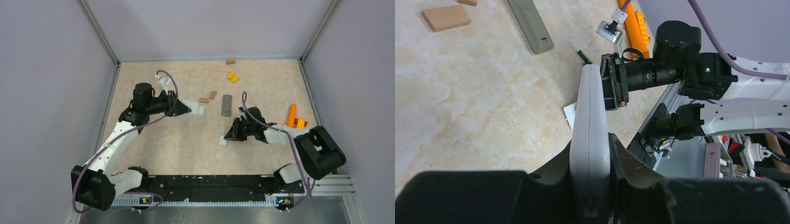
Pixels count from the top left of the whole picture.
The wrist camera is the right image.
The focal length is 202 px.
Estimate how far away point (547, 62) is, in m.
0.40
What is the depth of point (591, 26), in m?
0.50
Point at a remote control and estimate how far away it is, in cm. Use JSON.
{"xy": [531, 28], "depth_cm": 35.9}
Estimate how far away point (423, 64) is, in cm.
26.1
